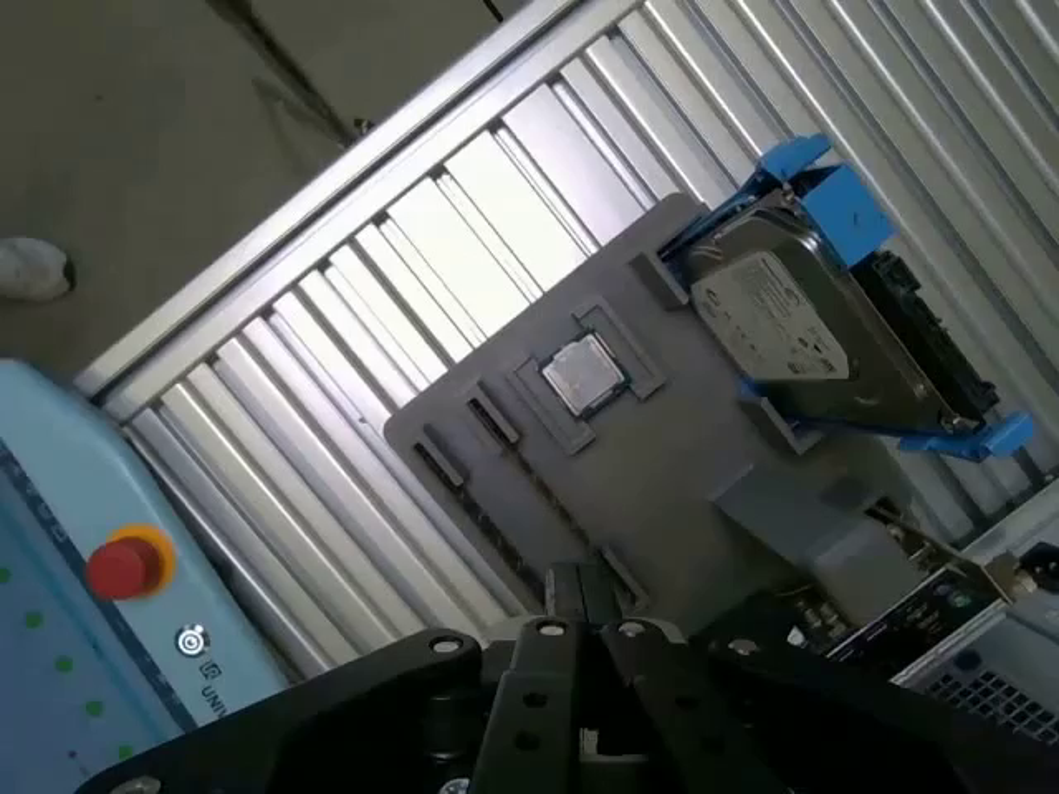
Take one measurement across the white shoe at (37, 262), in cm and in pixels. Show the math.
Physical size ≈ 10.0 cm
Opposite edges: (37, 240), (37, 300)
Apparent size = 300 − 240 = 60 px
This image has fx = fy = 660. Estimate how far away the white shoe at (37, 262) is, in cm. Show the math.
Distance = focal length × physical size ÷ apparent size = 660 × 10.0 ÷ 60 = 110.0 cm
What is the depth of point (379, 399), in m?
0.357
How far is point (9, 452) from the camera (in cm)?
32.7
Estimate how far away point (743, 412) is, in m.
0.352
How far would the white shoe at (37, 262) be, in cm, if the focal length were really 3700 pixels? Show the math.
Distance = focal length × physical size ÷ apparent size = 3700 × 10.0 ÷ 60 = 616.7 cm
